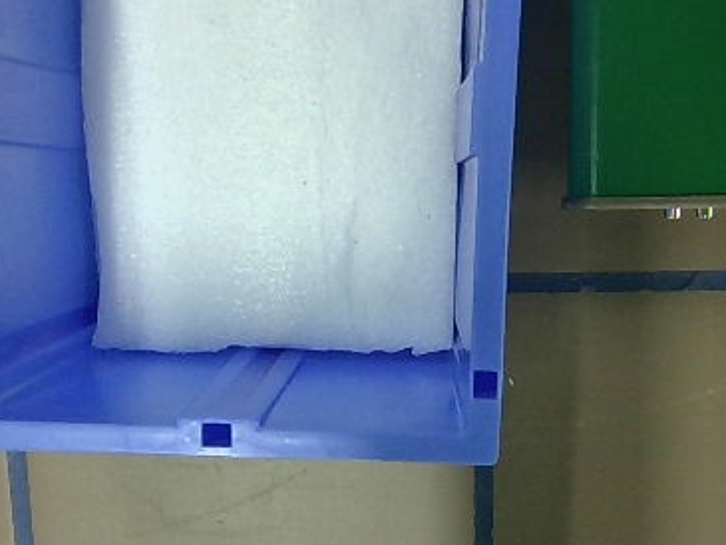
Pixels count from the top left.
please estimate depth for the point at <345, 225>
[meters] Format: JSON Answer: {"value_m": 0.425}
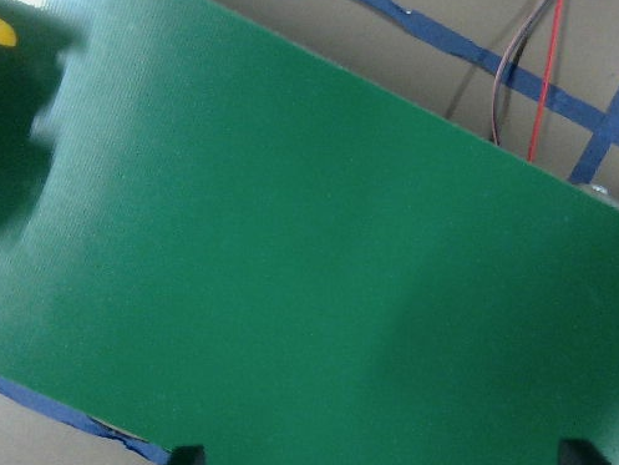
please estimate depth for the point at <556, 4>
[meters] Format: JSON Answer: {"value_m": 0.254}
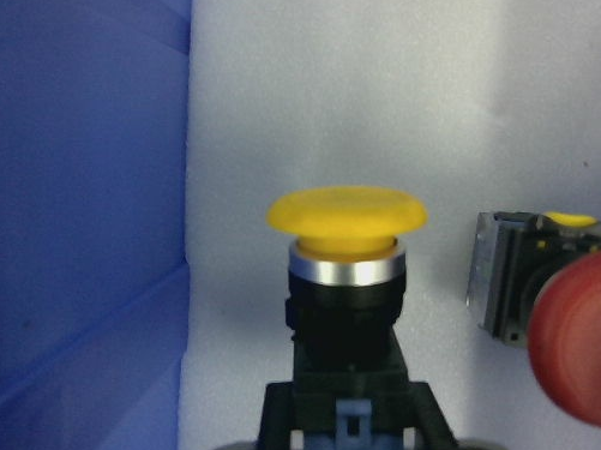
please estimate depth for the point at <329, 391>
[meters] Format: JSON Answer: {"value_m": 0.133}
